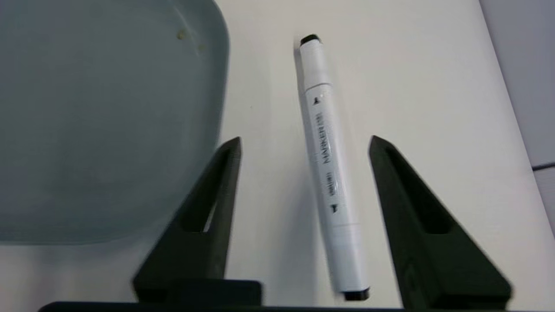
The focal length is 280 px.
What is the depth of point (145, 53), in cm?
13.4
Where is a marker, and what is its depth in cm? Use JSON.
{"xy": [340, 223], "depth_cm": 14.3}
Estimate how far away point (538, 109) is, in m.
0.255
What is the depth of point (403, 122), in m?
0.194
